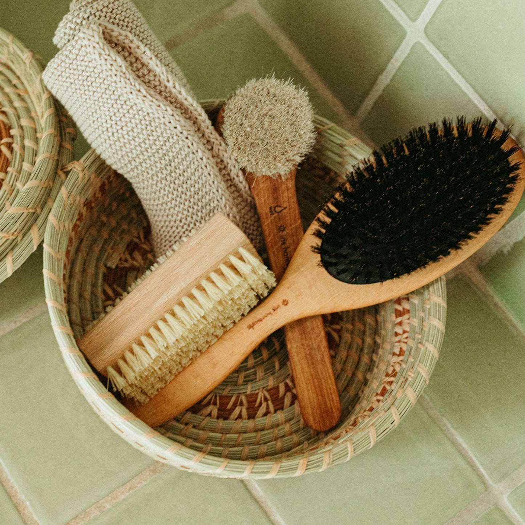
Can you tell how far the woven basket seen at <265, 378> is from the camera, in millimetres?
Somewhere near 360mm.
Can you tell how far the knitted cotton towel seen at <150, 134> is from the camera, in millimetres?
Somewhere near 310mm.
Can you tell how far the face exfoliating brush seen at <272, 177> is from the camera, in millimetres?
Somewhere near 327mm.
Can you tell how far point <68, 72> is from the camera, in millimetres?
Somewhere near 304mm.
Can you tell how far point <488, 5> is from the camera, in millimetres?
Somewhere near 306mm.
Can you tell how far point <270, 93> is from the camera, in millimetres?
Somewhere near 321mm.
